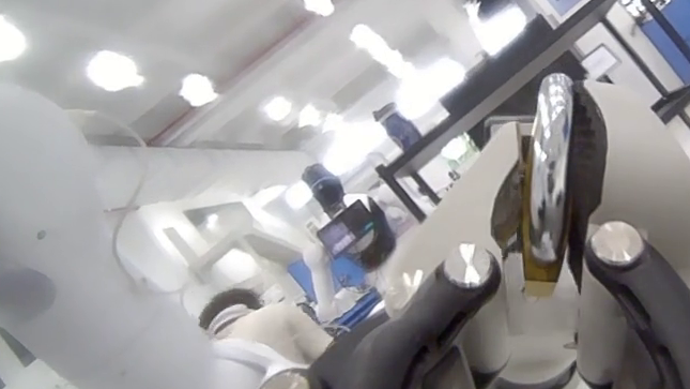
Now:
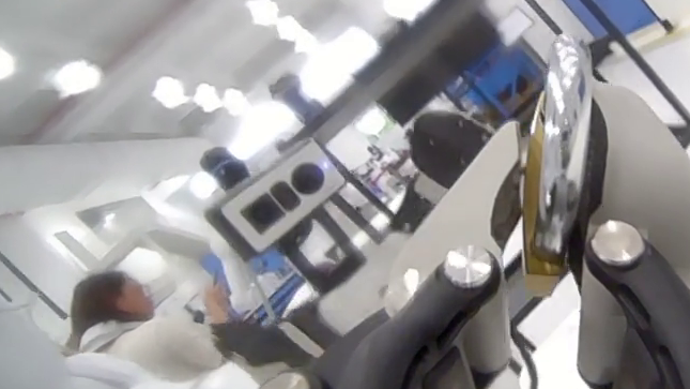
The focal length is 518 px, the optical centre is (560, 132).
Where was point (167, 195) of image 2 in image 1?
[264, 203]
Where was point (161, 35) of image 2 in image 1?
[274, 56]
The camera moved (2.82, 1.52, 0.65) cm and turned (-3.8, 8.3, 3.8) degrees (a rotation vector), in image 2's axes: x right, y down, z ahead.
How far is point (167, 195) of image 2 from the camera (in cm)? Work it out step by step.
Match in image 1: (264, 203)
Lens distortion: too large to triangulate
Estimated depth: about 530.0 cm
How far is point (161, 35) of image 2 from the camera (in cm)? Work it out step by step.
Match in image 1: (274, 56)
Lens distortion: too large to triangulate
Estimated depth: about 462.5 cm
